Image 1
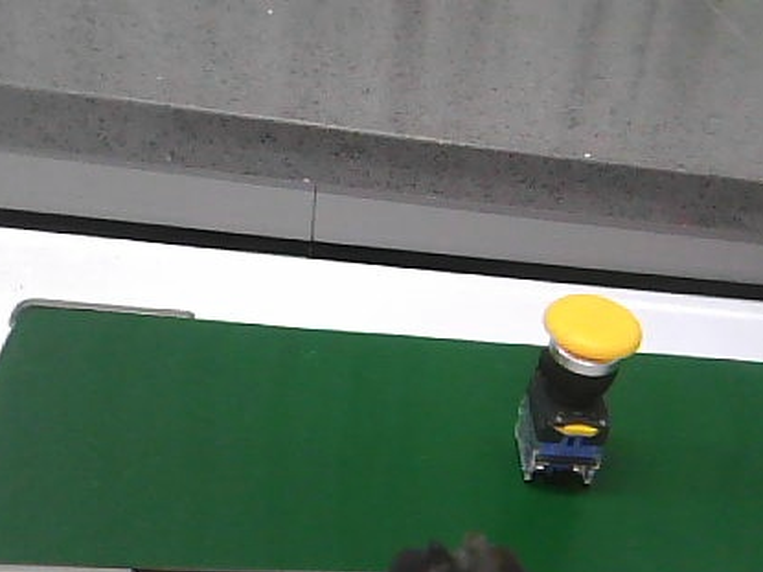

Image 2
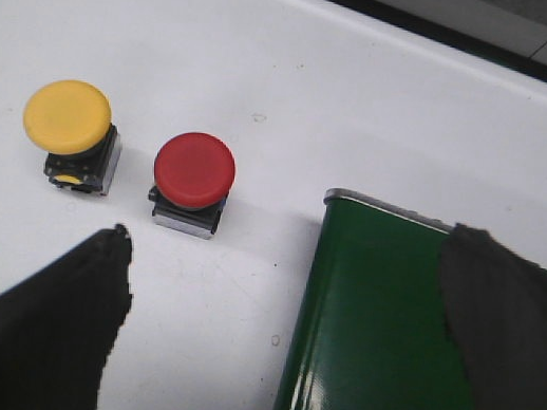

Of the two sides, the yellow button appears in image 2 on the left.
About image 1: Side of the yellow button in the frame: right.
